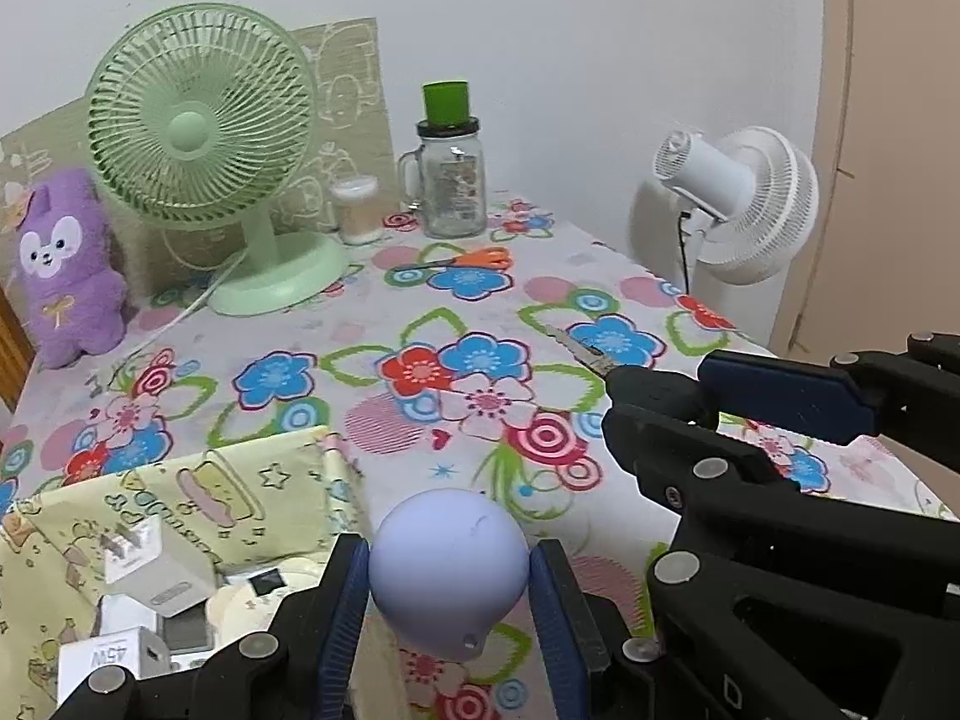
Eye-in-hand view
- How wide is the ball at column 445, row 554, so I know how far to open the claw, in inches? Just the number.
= 1.4
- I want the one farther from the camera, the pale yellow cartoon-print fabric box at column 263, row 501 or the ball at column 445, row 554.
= pale yellow cartoon-print fabric box
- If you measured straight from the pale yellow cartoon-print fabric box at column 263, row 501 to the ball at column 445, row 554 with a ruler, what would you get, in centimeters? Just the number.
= 15.2
